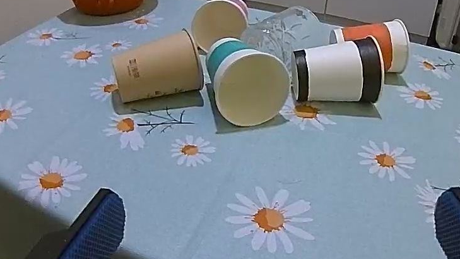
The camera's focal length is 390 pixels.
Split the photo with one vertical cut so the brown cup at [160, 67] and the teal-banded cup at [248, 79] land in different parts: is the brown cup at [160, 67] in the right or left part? left
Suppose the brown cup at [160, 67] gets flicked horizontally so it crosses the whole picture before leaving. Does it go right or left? right
